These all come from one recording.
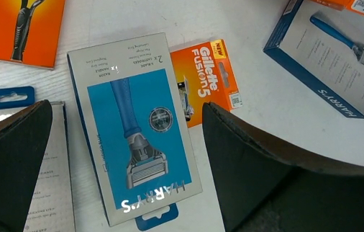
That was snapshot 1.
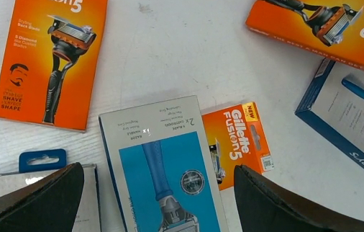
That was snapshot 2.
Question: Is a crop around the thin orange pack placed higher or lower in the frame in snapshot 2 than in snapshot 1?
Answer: lower

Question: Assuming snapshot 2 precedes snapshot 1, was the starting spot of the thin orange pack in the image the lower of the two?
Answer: yes

